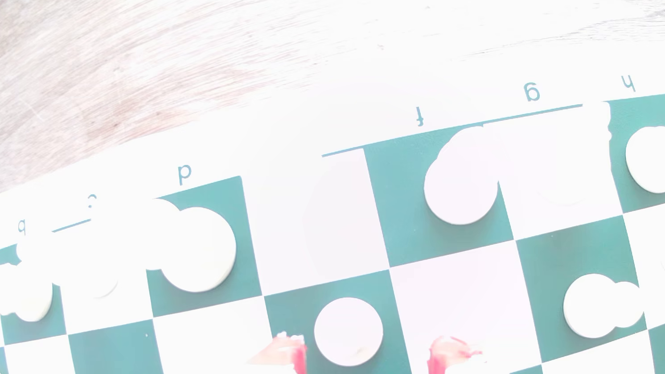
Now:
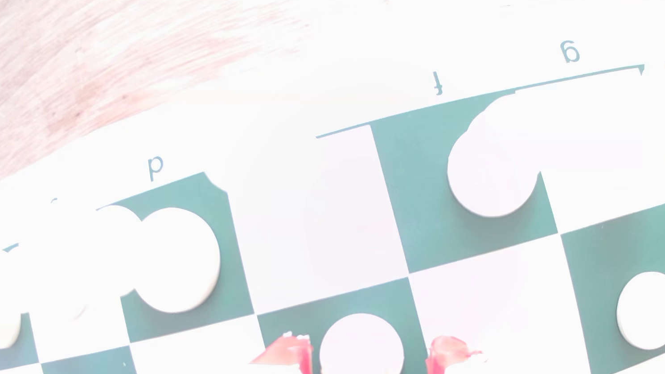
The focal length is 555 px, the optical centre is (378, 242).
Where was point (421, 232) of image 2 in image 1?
[401, 234]
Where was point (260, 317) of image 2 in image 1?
[266, 298]
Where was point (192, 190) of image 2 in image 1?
[214, 193]
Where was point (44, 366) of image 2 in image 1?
[71, 337]
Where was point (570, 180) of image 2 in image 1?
[525, 196]
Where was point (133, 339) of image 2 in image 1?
[156, 314]
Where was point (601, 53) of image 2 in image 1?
[558, 92]
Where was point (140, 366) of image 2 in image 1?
[160, 337]
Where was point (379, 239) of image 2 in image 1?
[367, 239]
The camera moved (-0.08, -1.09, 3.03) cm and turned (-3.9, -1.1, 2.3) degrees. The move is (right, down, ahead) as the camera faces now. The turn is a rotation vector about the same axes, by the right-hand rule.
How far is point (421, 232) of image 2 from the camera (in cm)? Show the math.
In image 1: (401, 234)
Lens distortion: small
Without the rotation = (401, 234) rotated by (3.9, 1.1, -2.3) degrees = (411, 195)
Parallax in y = 195 - 232 = -37 px
Pixels from centre = 195 - 242 = -47 px
Depth = (focal length × move down - pixels from centre × move ahead) / parallax = (555 × (-1.09) - (-47) × 3.03) / (-37) = (-604.95 - (-142.41)) / (-37) = -462.54 / (-37) = 12.5 cm
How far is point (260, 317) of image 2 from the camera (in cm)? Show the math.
In image 1: (266, 298)
Lens distortion: small
Without the rotation = (266, 298) rotated by (3.9, 1.1, -2.3) degrees = (279, 264)
Parallax in y = 264 - 317 = -53 px
Pixels from centre = 264 - 242 = 22 px
Depth = (focal length × move down - pixels from centre × move ahead) / parallax = (555 × (-1.09) - 22 × 3.03) / (-53) = (-604.95 - 66.66) / (-53) = -671.61 / (-53) = 12.7 cm
